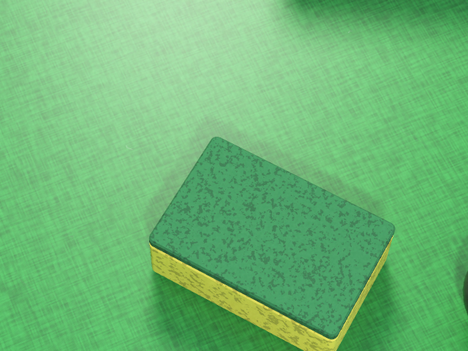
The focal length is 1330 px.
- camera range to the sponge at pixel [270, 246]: 26.4 inches.
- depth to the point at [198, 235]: 26.5 inches.
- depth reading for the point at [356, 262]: 26.3 inches.
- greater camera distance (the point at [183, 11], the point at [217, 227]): The point at [183, 11].
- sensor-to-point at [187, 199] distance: 26.9 inches.
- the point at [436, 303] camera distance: 27.7 inches.
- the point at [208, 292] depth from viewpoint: 27.2 inches.
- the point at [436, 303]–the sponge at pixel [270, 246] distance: 3.9 inches.
